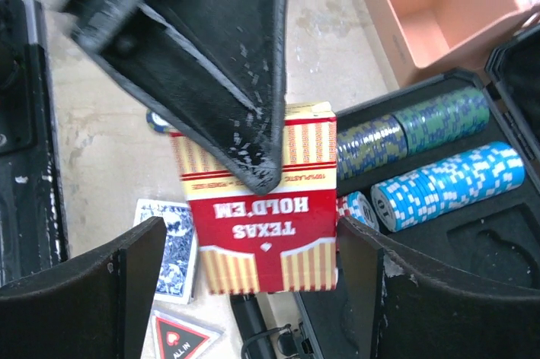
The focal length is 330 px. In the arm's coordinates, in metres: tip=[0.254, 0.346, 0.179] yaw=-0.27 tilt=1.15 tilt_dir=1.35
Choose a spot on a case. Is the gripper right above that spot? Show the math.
Case: at (500, 239)
Spot straight below the gripper: (250, 221)
Offset right in the picture: about 0.183 m
Offset up in the picture: about 0.003 m
Picture right, in the arm's axes = (cos(yaw), sin(yaw)) = (cos(-0.27), sin(-0.27)) = (0.964, -0.267)
Picture up, in the arm's axes = (-sin(yaw), cos(yaw)) = (0.267, 0.964)
Move = offset right * picture right + offset up * picture up = 0.183 * (0.964, -0.267) + 0.003 * (0.267, 0.964) = (0.177, -0.046) m
Goal = tip + move = (0.254, 0.346) + (0.177, -0.046) = (0.431, 0.300) m
Distance to move = sqrt(0.177^2 + (-0.046)^2) = 0.183 m
Lined up (within 0.02 m)? 0.183 >= 0.02, so no
